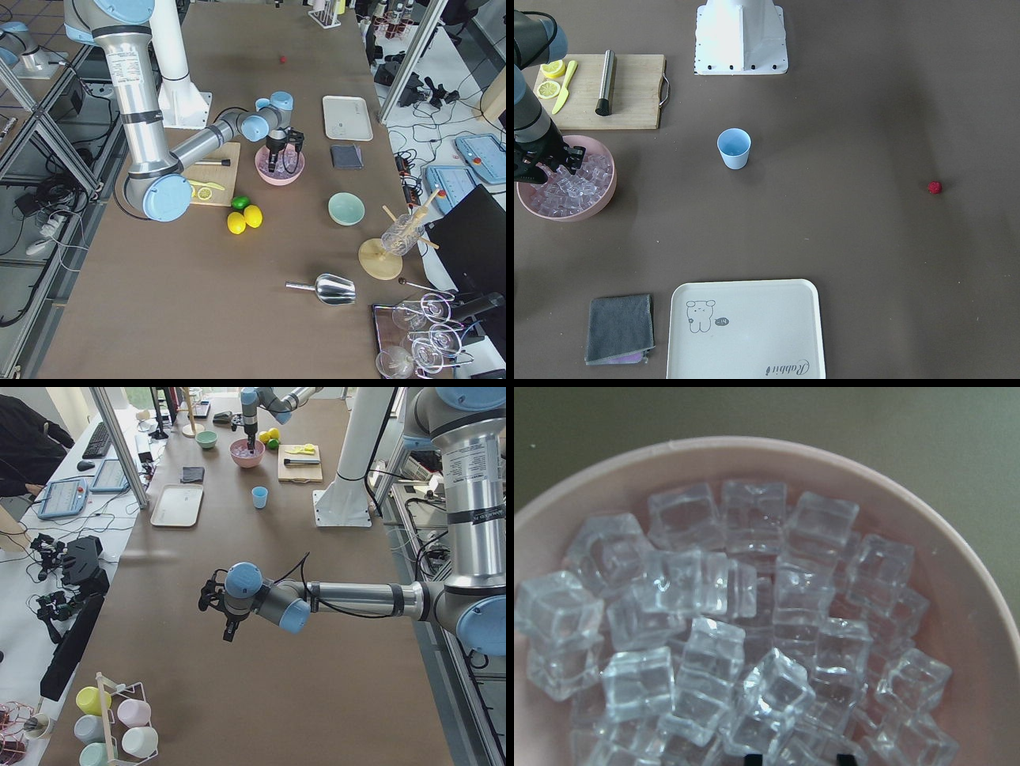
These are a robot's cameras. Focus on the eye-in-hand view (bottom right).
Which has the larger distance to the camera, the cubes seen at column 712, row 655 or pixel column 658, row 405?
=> Pixel column 658, row 405.
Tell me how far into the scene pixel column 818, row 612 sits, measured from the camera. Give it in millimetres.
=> 149 mm.
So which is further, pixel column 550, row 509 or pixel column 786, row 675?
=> Pixel column 786, row 675.
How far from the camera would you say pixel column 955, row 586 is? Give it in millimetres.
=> 134 mm.
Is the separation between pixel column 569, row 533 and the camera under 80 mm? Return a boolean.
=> False
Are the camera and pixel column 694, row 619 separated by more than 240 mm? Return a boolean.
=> False
